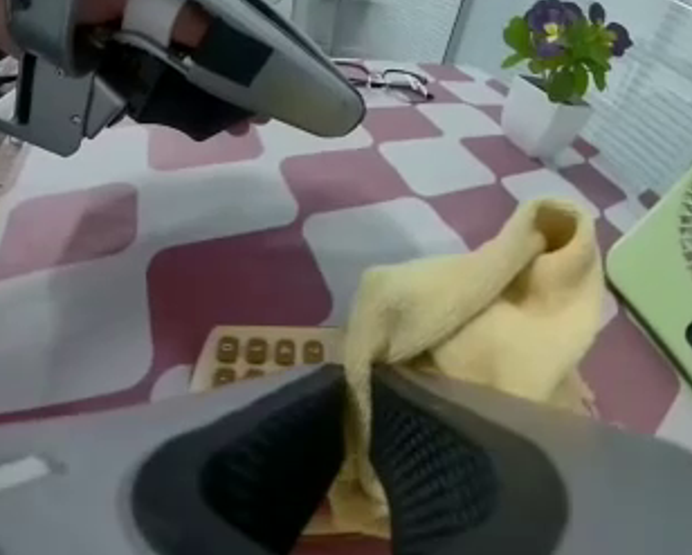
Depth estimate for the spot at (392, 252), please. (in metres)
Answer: About 0.194 m.
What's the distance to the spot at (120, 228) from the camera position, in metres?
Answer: The depth is 0.168 m.
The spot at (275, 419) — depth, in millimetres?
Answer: That's 83 mm.
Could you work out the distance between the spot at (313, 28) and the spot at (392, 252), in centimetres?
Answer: They're about 204.2 cm apart.
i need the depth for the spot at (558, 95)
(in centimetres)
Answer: It's roughly 23.2 cm from the lens.
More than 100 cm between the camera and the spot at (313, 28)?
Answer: Yes.
